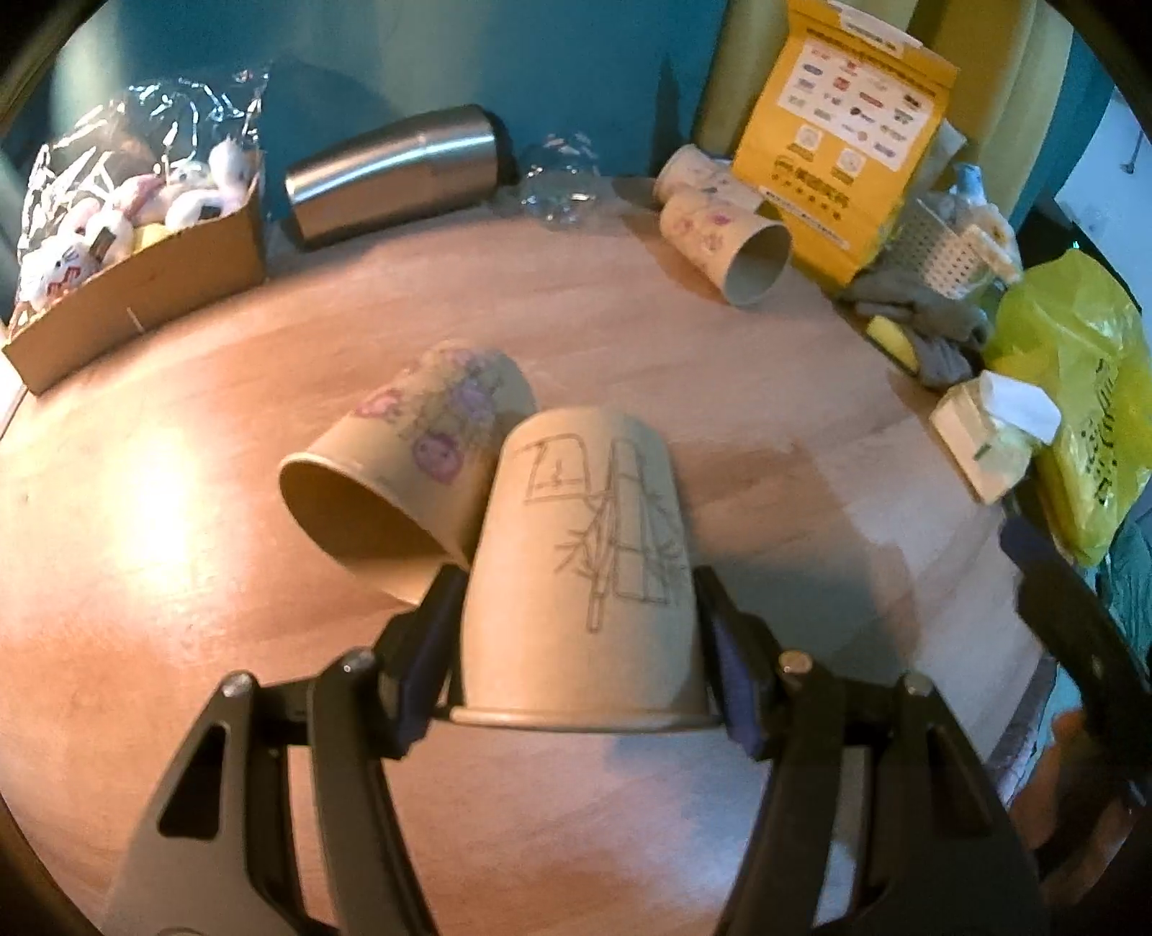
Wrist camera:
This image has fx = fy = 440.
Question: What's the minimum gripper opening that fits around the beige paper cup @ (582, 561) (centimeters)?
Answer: about 5.3 cm

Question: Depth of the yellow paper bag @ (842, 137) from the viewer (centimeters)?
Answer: about 23.0 cm

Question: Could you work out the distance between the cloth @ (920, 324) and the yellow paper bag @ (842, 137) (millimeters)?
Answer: about 169 mm

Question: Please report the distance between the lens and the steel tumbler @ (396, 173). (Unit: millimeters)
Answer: about 235 mm

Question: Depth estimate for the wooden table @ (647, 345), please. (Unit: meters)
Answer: about 0.252 m

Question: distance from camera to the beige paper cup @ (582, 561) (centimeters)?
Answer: about 9.2 cm

